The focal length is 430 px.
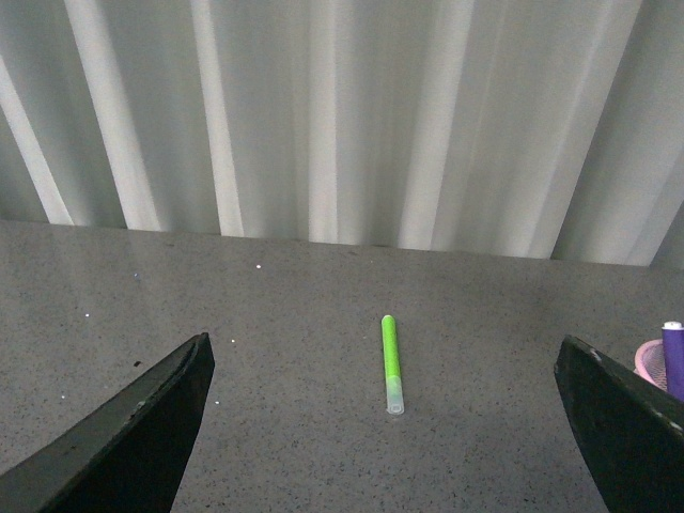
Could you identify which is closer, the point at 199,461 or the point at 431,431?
the point at 199,461

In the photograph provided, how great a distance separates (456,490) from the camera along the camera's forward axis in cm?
34.8

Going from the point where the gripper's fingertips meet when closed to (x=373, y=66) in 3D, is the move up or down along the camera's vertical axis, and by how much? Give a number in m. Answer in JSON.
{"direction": "up", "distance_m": 0.279}

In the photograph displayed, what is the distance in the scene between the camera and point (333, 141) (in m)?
0.593

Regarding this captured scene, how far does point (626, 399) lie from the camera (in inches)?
3.03

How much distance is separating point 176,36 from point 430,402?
1.814 ft

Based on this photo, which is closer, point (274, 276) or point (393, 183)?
point (274, 276)

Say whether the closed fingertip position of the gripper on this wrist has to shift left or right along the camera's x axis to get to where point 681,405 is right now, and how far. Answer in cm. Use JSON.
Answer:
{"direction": "right", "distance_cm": 5.1}

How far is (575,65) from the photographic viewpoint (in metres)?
0.524

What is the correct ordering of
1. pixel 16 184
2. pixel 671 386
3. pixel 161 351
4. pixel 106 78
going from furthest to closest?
pixel 16 184
pixel 106 78
pixel 161 351
pixel 671 386

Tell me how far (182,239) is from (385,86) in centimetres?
39.2

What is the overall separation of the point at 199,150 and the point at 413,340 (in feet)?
1.402

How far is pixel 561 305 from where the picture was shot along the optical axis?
22.70 inches

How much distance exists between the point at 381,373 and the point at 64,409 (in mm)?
310

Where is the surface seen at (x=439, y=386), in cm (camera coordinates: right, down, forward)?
(10.2, 12.9, 44.4)

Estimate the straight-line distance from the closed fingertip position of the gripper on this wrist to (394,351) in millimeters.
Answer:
381

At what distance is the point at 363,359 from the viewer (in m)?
0.472

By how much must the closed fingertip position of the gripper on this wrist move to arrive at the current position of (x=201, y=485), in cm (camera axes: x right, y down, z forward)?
(-12.3, 16.0, 24.1)

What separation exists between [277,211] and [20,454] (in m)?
0.456

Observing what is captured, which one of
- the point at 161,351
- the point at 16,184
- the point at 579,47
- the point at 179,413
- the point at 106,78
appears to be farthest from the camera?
the point at 16,184

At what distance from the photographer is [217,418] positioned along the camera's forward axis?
39.8 centimetres

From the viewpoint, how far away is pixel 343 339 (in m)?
0.498

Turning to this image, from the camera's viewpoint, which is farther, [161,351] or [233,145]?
[233,145]

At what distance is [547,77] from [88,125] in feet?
2.178

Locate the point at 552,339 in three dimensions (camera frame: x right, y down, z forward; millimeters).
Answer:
(256, 93, 515)

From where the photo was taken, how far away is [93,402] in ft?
1.340

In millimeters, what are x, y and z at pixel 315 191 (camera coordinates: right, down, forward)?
(-39, -108, 651)
